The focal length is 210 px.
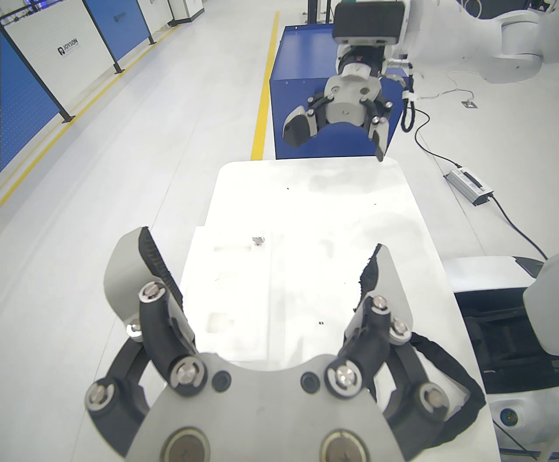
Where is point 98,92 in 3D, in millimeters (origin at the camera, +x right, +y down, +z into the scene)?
(-2535, -2119, 2912)

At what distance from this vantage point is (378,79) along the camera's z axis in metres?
0.268

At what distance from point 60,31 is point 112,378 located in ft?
13.962

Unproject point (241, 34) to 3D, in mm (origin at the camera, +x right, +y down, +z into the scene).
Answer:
(-475, -3612, 3590)

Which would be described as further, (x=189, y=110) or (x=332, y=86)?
(x=189, y=110)

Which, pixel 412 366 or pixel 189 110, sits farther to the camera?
pixel 189 110

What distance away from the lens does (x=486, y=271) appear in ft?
2.317

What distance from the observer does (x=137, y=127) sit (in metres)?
2.170

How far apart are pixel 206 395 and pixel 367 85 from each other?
0.355m

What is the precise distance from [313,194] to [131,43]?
16.691ft

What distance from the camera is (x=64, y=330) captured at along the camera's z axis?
3.539ft

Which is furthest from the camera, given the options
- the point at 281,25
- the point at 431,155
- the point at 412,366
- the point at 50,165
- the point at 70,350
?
the point at 281,25

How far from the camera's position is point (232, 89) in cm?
242.0

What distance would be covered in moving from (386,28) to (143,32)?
5.663m

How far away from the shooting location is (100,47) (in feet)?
9.361

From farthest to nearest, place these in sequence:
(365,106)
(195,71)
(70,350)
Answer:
(195,71)
(70,350)
(365,106)

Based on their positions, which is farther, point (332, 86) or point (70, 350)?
point (70, 350)

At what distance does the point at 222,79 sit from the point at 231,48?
1.220 m

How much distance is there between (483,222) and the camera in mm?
1192

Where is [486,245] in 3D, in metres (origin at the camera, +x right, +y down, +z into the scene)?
(1.248, 0.064, 1.112)

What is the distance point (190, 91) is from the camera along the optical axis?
249.3 centimetres

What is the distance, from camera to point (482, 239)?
1.136 metres

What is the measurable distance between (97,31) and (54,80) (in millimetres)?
1209
